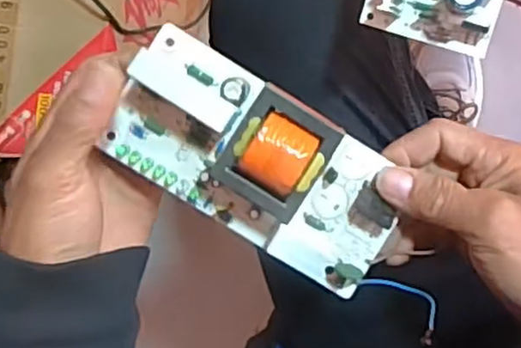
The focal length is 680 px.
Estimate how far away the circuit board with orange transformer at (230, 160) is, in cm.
36.1
